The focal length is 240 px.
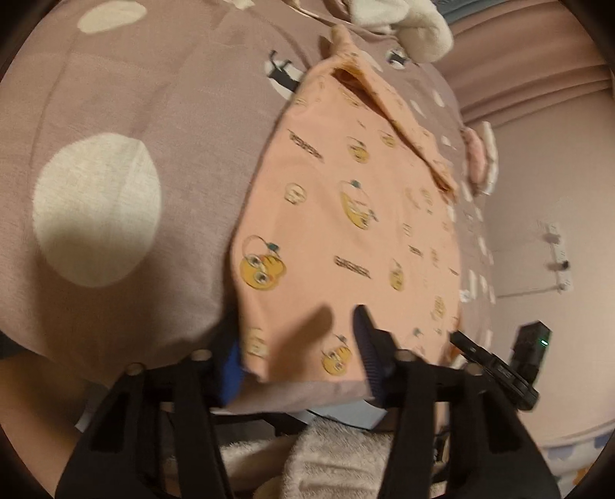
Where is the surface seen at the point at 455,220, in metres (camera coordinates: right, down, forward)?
(0.300, -0.062, 0.415)

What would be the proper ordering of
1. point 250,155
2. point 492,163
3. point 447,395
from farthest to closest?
point 492,163, point 250,155, point 447,395

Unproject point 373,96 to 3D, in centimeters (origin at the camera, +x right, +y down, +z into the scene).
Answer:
(7.9, -19.0, 23.7)

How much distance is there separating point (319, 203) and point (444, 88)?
1300mm

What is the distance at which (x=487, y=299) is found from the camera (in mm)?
544

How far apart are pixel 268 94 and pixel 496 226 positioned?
4.661 feet

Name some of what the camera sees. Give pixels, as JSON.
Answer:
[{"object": "mauve dotted bedspread", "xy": [115, 96]}, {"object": "fluffy cream sleeve", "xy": [327, 461]}]

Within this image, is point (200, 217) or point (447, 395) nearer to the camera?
point (447, 395)

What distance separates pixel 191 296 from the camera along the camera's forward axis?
88 millimetres

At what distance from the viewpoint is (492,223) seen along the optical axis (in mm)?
1058

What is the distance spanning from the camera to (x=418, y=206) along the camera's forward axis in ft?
0.870

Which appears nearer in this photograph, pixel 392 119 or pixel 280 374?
pixel 280 374

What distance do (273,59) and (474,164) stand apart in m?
0.846

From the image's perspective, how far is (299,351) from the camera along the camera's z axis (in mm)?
116

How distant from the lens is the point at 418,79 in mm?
488

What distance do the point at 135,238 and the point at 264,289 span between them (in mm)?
64

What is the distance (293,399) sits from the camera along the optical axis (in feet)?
0.372

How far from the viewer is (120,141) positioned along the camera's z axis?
74mm
